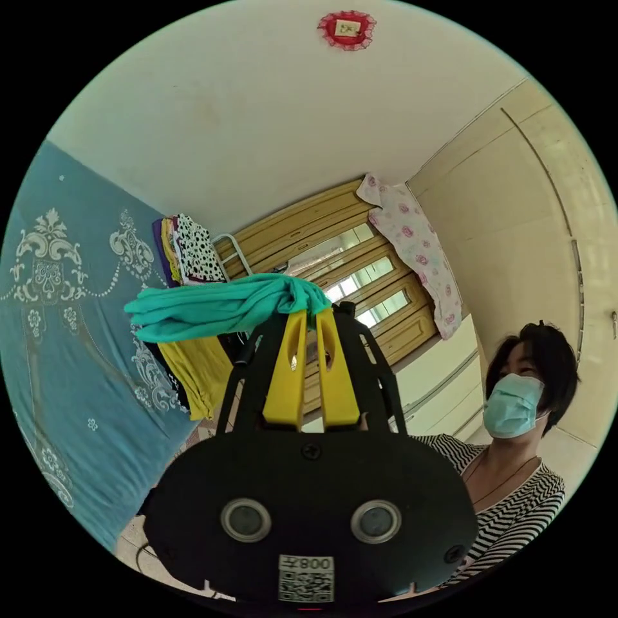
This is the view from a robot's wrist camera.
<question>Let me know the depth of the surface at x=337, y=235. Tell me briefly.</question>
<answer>The distance between the lens and the surface at x=337, y=235 is 1.589 m.</answer>
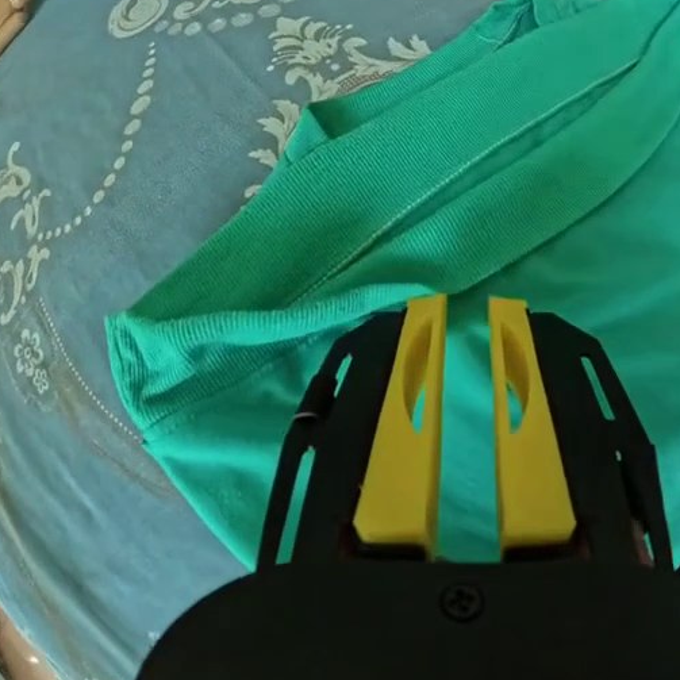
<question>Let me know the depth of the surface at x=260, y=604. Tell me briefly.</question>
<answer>The distance between the lens and the surface at x=260, y=604 is 0.054 m.</answer>
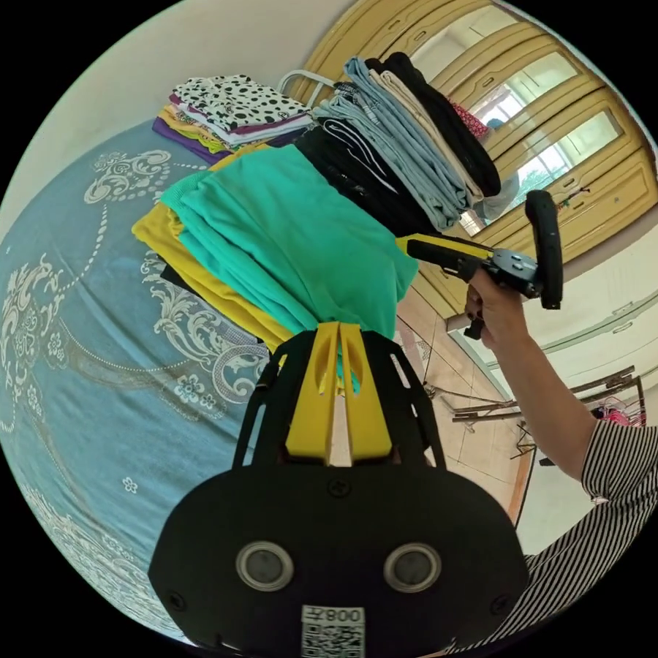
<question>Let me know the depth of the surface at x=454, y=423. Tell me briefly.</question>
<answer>The distance between the lens and the surface at x=454, y=423 is 1.256 m.</answer>
